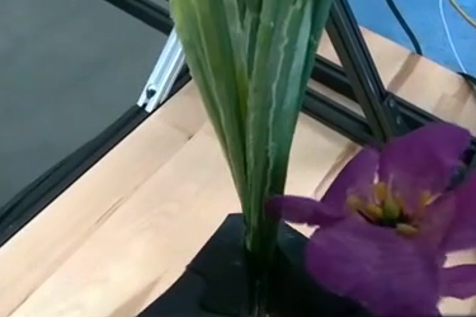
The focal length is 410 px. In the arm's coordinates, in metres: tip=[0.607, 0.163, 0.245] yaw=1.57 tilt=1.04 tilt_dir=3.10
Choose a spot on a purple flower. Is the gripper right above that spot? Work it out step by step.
Purple flower: pixel (403, 217)
Where the gripper would land: (261, 230)
Offset right in the image ≈ 0.022 m
Offset up in the image ≈ -0.012 m (measured in the arm's xy plane; from this camera angle, the point appears above the landing spot)
Image right, in the arm's axes = (cos(yaw), sin(yaw)) = (cos(1.57), sin(1.57)) = (0.001, 1.000)
Image up, in the arm's axes = (-sin(yaw), cos(yaw)) = (-1.000, 0.001)
Move = offset right * image right + offset up * image up = 0.022 * (0.001, 1.000) + (-0.012) * (-1.000, 0.001) = (0.012, 0.022) m
New position = tip + move = (0.607, 0.163) + (0.012, 0.022) = (0.619, 0.185) m
Length of the move = sqrt(0.012^2 + 0.022^2) = 0.025 m
Lined up (within 0.02 m)? 0.025 >= 0.02, so no
